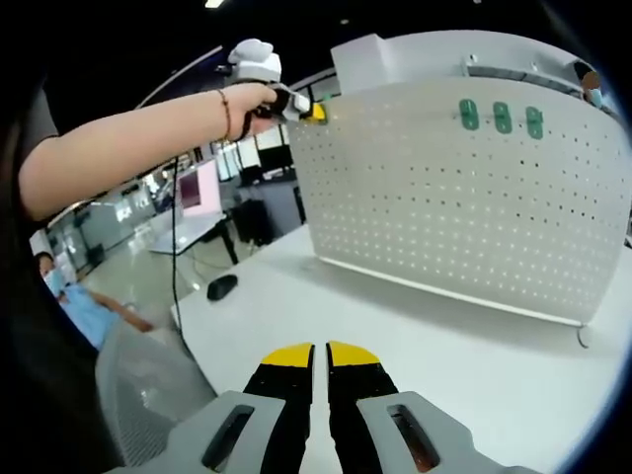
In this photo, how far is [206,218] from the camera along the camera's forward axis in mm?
755

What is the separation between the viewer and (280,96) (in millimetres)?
238

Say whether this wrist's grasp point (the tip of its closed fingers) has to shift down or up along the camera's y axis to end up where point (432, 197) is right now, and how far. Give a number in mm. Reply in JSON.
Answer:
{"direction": "up", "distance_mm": 131}

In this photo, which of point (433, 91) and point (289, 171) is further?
point (289, 171)

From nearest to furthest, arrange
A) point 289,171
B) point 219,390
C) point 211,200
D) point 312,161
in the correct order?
point 219,390 < point 312,161 < point 211,200 < point 289,171

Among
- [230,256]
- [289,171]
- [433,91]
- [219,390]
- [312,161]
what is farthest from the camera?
[289,171]

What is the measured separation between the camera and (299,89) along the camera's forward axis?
10.981 ft

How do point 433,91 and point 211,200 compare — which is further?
point 211,200

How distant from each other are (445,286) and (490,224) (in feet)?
0.496

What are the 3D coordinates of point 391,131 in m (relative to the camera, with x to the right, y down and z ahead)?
(0.113, -0.179, 0.283)

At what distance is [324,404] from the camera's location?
0.217 metres

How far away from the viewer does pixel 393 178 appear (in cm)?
32.3

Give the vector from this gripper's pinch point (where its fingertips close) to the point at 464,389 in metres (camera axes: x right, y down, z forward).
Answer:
(0.180, 0.136, 0.048)

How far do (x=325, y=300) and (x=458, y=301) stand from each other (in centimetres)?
26.4

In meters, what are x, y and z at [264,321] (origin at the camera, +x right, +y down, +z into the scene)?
(-0.110, 0.152, 0.386)

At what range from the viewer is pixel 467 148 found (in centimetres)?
21.6

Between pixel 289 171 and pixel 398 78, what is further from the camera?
pixel 289 171

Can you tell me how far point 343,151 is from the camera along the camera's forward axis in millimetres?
362

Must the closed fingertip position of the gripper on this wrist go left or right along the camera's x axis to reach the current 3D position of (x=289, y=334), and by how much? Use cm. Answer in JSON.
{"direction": "left", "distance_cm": 6.5}

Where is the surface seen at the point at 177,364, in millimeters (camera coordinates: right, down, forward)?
(-249, 210, 258)

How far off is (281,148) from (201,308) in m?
2.940

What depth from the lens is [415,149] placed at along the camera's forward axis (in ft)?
0.895

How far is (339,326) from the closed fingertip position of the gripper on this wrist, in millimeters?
235

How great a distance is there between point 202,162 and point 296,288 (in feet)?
2.186

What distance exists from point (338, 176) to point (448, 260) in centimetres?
26.2

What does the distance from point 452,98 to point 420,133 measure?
0.081 metres

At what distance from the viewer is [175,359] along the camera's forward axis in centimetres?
26.4
